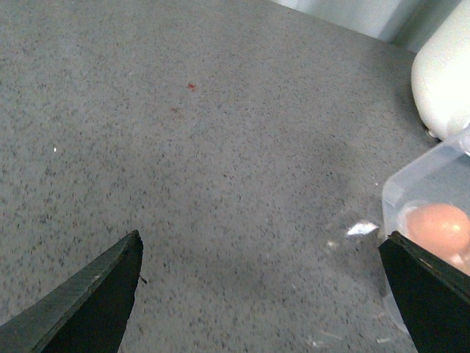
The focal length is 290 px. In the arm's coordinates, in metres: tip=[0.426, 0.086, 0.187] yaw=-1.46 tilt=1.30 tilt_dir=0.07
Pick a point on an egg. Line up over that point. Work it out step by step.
Egg: pixel (438, 227)
Spot straight below the gripper: (215, 341)
Gap right in the image: about 0.147 m
Gap up in the image: about 0.066 m
Image right, in the arm's axes = (cos(yaw), sin(yaw)) = (cos(-1.46), sin(-1.46)) = (0.111, -0.994)
Image up, in the arm's axes = (-sin(yaw), cos(yaw)) = (0.994, 0.111)
Move = gap right * image right + gap up * image up = 0.147 * (0.111, -0.994) + 0.066 * (0.994, 0.111) = (0.082, -0.139) m
Goal = tip + move = (0.426, 0.086) + (0.082, -0.139) = (0.508, -0.053) m
Distance to move = sqrt(0.082^2 + (-0.139)^2) = 0.161 m
Lined up before the move (within 0.02 m)? 0.161 >= 0.02, so no
